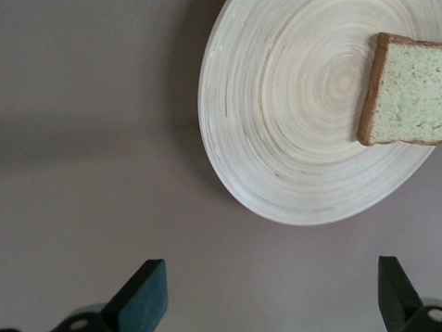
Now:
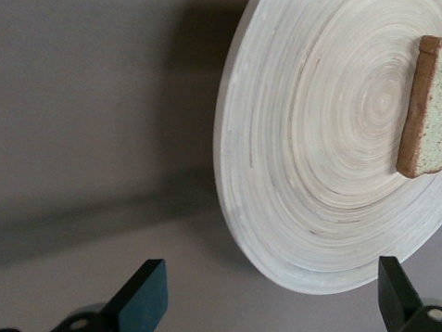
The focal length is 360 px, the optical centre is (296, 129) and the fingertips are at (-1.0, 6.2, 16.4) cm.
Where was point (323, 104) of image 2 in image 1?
[289, 79]
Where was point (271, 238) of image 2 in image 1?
[241, 171]
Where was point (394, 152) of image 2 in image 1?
[354, 124]
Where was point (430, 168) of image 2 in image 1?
[382, 139]
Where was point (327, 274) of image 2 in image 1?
[287, 208]
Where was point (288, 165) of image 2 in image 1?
[258, 121]
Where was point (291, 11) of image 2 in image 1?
[258, 10]
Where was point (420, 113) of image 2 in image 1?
[373, 94]
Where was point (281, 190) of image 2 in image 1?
[251, 138]
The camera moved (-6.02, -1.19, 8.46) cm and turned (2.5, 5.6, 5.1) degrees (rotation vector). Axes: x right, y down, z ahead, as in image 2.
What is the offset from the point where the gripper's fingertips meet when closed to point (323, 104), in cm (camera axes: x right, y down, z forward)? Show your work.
Same point in image 1: (289, 79)
Lens distortion: small
With the camera's turn undone = (289, 79) rotated by (-2.5, -5.6, -5.1) degrees = (250, 97)
Parallax in x = 250 − 323 = -73 px
Pixels from centre = 250 − 296 = -46 px
Depth = (focal length × move right − pixels from centre × move ahead) ÷ parallax = (360 × (-6.02) − (-46) × 8.46) ÷ (-73) = (-2167.2 − (-389.16)) ÷ (-73) = -1778.04 ÷ (-73) = 24.4 cm
Right of the camera = (x − centre x) × depth ÷ focal length = (323 − 296) × 24.4 ÷ 360 = 1.8 cm
Down from the camera = (y − centre y) × depth ÷ focal length = (104 − 129) × 24.4 ÷ 360 = -1.7 cm
From the fingertips = (right, down, depth) − fingertips = (1.8, -1.7, 24.4) − (-1.0, 6.2, 16.4) = (2.8, -7.9, 8.0) cm
Between the fingers? no
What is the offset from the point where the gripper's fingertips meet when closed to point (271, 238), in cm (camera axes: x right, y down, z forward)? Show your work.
Same point in image 1: (241, 171)
Lens distortion: small
With the camera's turn undone = (241, 171) rotated by (-2.5, -5.6, -5.1) degrees = (209, 194)
Parallax in x = 209 − 271 = -62 px
Pixels from centre = 209 − 296 = -87 px
Depth = (focal length × move right − pixels from centre × move ahead) ÷ parallax = (360 × (-6.02) − (-87) × 8.46) ÷ (-62) = (-2167.2 − (-736.02)) ÷ (-62) = -1431.18 ÷ (-62) = 23.1 cm
Right of the camera = (x − centre x) × depth ÷ focal length = (271 − 296) × 23.1 ÷ 360 = -1.6 cm
Down from the camera = (y − centre y) × depth ÷ focal length = (238 − 129) × 23.1 ÷ 360 = 7.0 cm
From the fingertips = (right, down, depth) − fingertips = (-1.6, 7.0, 23.1) − (-1.0, 6.2, 16.4) = (-0.6, 0.8, 6.7) cm
Between the fingers? no
